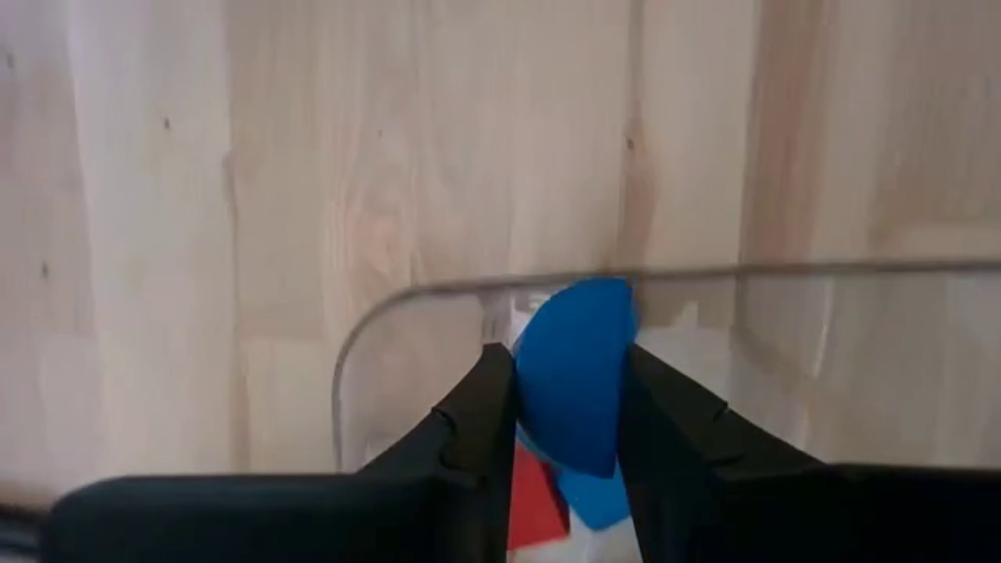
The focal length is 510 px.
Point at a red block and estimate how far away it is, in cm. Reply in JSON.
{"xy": [540, 516], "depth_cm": 20.8}
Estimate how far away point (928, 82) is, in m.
0.184
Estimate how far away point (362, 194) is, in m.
0.235
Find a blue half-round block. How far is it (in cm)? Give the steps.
Pixel: (579, 335)
Opposite edges: (556, 461), (586, 281)
Apparent span = √((586 - 556)² + (461 - 281)²) = 182 px
Physical span ≈ 3.4 cm
Distance from the camera = focal length × physical span / apparent span = 510 × 3.4 / 182 = 9.5 cm
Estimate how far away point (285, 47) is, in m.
0.233
